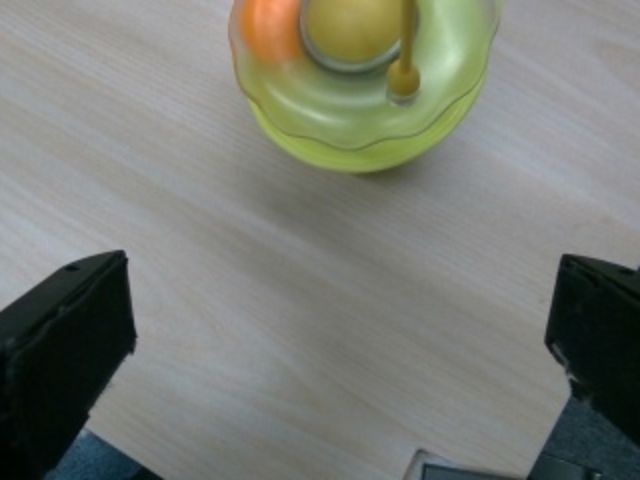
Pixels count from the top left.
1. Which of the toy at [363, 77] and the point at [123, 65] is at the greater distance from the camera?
the point at [123, 65]
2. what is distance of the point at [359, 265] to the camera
approximately 18.6 centimetres
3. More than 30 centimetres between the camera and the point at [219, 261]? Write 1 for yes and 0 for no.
0
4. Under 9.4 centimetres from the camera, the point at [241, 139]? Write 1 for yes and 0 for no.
0
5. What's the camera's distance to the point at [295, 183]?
approximately 18.9 centimetres
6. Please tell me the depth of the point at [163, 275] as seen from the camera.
approximately 18.7 centimetres
